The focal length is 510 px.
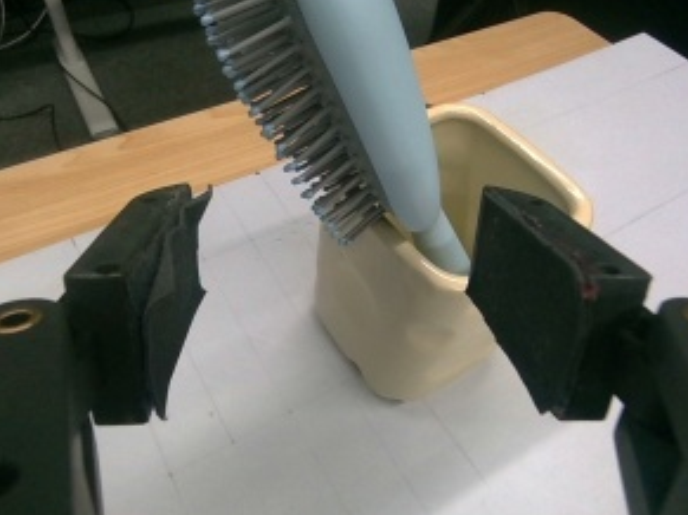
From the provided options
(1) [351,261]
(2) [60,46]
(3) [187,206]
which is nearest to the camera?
(3) [187,206]

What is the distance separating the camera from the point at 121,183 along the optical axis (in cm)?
34.0

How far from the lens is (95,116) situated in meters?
1.285

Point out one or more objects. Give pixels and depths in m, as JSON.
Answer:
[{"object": "brush", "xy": [341, 90], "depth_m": 0.117}]

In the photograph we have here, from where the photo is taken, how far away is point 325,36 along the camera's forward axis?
10.9 centimetres

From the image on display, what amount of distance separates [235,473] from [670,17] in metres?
0.688

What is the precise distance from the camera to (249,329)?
0.267 meters

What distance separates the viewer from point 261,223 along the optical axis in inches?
12.22

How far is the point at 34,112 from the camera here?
1301 millimetres

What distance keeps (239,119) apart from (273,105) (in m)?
0.285

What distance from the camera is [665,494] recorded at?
0.068 meters

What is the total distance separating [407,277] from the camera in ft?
0.572

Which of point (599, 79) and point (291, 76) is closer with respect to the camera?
point (291, 76)

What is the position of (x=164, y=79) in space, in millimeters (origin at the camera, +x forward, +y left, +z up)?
(1458, 527, 522)

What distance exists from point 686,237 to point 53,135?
1364 mm

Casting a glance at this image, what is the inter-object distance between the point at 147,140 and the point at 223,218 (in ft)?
0.367

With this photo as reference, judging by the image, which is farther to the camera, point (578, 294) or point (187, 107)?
point (187, 107)

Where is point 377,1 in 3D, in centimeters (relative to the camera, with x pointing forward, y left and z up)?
(11.4, -0.7, 5.7)
